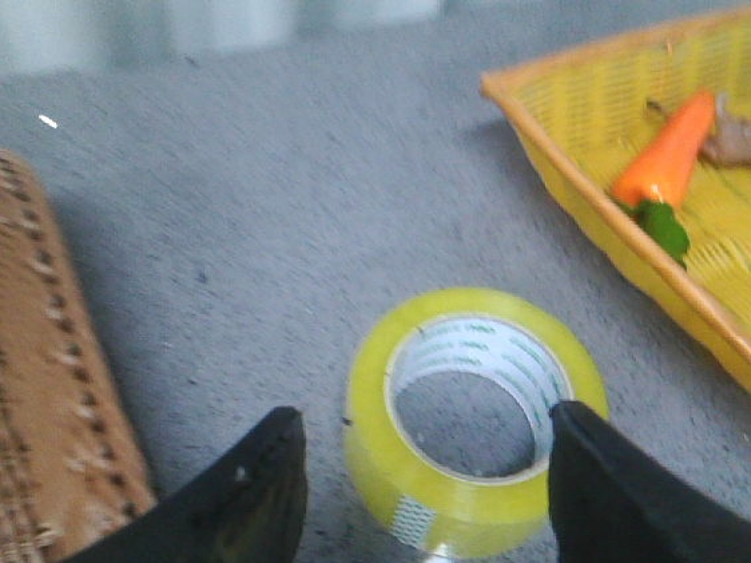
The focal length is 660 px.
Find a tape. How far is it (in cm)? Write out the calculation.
Position in the image: (487, 333)
Edge pixels: (393, 533), (528, 304)
Size in the image = √((528 - 393)² + (533 - 304)²) = 266 px
Real size ≈ 11.9 cm
Distance = focal length × real size / size in the image = 660 × 11.9 / 266 = 29.5 cm
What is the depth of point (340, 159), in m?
0.418
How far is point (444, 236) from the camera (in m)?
0.393
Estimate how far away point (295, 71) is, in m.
0.466
